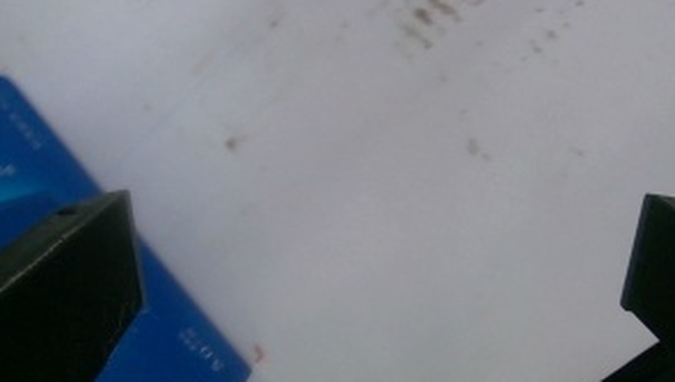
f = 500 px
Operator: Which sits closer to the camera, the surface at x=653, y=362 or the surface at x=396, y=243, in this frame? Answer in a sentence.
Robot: The surface at x=653, y=362 and the surface at x=396, y=243 differ in depth, and the closer of them is the surface at x=396, y=243.
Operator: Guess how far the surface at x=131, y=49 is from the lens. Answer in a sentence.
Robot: The z-distance from the camera to the surface at x=131, y=49 is 11.9 inches.
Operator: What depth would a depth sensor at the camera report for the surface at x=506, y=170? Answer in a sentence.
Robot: From where the picture was taken, the surface at x=506, y=170 is about 11.4 inches away.
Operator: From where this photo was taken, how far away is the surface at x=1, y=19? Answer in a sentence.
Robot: Seen from the camera, the surface at x=1, y=19 lies at a depth of 12.1 inches.
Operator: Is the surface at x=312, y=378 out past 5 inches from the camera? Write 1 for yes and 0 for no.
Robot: 1
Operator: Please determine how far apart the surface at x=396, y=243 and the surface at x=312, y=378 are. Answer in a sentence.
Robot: Measured in 3D, the distance from the surface at x=396, y=243 to the surface at x=312, y=378 is 4.1 inches.
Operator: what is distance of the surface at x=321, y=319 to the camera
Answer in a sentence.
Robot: Measured from the camera, the surface at x=321, y=319 is 12.3 inches away.
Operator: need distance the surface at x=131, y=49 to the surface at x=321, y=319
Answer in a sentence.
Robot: distance from the surface at x=131, y=49 to the surface at x=321, y=319 is roughly 8.0 inches
